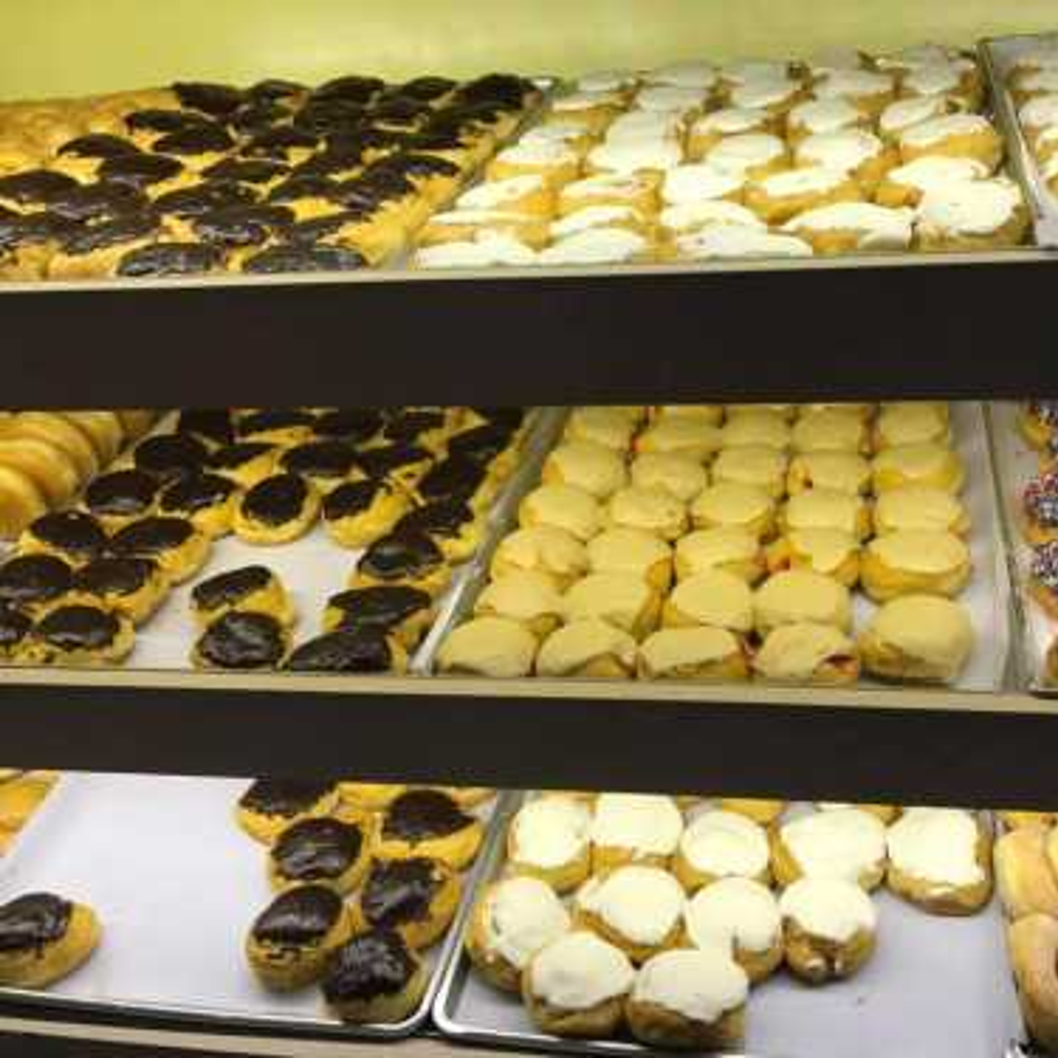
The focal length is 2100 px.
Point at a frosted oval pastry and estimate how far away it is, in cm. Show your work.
Location: (918, 639)
Endpoints: (859, 647), (971, 633)
Size in the image = sqrt((971 - 859)^2 + (647 - 633)^2) = 113 px
Real size ≈ 8.4 cm
Distance = focal length * real size / size in the image = 2100 * 8.4 / 113 = 156.1 cm
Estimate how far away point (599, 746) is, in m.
1.38
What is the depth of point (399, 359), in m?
1.25
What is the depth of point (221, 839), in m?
1.69
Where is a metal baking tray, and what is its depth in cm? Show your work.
Location: (983, 560)
Endpoints: (469, 576), (1005, 560)
Size in the image = sqrt((1005 - 469)^2 + (576 - 560)^2) = 536 px
Real size ≈ 42.3 cm
Distance = focal length * real size / size in the image = 2100 * 42.3 / 536 = 165.7 cm
